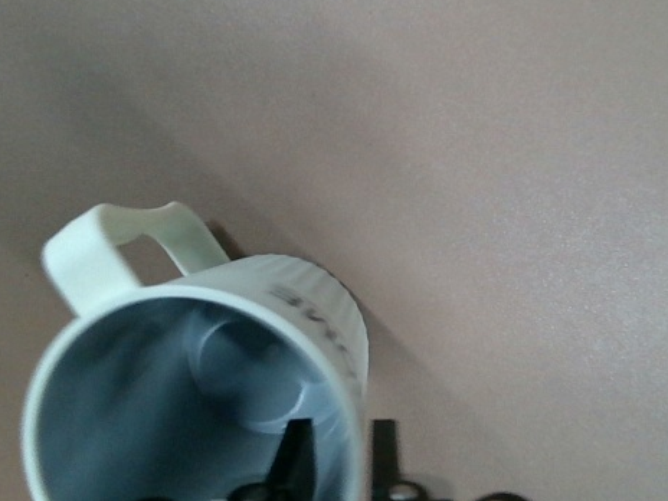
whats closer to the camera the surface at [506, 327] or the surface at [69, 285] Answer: The surface at [69, 285]
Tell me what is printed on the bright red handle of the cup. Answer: The handle isn't red; it's whitish, with no visible print.
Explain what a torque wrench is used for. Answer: A torque wrench is used to tighten bolts or nuts to a specific torque.
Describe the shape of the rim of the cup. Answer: The rim of the cup is round.
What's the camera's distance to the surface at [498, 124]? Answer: 202 mm
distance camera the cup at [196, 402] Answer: 225 mm
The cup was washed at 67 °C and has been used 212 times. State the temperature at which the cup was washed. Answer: 67 °C
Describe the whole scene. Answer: A pale cup with a handle and a ribbed outer wall sits on a plain brownish surface, with its open mouth facing the camera. Some dark lettering is visible on its side. Black gripper parts poke in at the bottom edge of the view.
